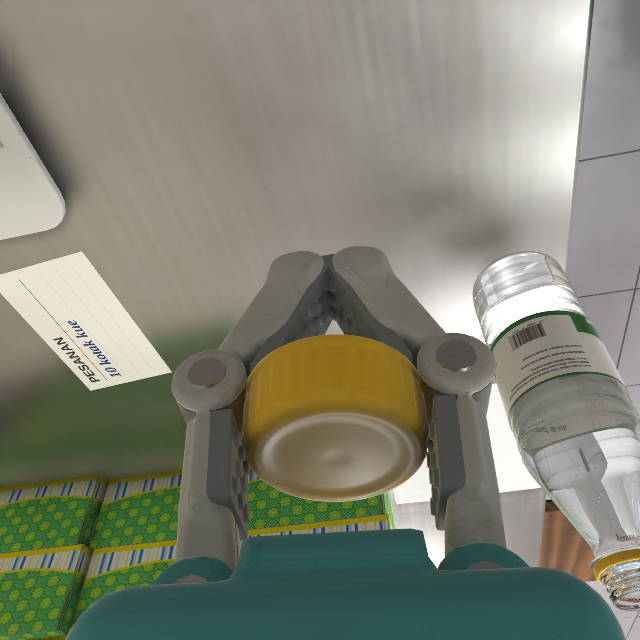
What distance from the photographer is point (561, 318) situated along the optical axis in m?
0.33

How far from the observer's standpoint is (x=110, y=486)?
56.3cm

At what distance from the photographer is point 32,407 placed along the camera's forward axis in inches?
19.29

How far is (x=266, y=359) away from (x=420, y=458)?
30mm

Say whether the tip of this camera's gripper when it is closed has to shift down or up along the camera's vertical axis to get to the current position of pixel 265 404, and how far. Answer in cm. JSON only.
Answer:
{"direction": "down", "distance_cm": 1.7}

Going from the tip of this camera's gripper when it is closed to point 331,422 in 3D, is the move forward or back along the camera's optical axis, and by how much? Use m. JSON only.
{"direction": "back", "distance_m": 0.035}

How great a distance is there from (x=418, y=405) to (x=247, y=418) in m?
0.03

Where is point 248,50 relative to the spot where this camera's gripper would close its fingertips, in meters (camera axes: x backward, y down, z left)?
(-0.170, -0.135, 0.039)

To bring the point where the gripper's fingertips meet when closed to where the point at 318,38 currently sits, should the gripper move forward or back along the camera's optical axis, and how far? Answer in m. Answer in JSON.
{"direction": "forward", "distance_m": 0.167}

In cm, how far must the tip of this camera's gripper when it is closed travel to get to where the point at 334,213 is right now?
24.6

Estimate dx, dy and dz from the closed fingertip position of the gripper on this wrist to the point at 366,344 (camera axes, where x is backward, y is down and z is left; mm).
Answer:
(30, 8, -5)

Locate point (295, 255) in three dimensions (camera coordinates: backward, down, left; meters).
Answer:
(-0.119, -0.014, 0.005)

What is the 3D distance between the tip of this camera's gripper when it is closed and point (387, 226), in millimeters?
254

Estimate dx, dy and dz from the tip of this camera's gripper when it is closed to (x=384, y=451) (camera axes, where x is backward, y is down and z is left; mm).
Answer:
(29, 25, -8)

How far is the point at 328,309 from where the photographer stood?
121 mm

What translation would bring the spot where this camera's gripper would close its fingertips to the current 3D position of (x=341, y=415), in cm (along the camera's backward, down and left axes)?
(3.6, 1.9, -0.1)

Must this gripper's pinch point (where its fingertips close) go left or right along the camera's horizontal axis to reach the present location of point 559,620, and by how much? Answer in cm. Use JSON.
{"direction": "right", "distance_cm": 2.0}

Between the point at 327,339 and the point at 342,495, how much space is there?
0.098 feet

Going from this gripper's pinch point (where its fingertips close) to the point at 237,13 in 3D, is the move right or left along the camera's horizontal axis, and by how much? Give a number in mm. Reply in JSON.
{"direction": "left", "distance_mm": 43}

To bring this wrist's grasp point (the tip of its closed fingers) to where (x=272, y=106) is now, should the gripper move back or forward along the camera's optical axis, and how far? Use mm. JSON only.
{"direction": "forward", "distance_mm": 190}
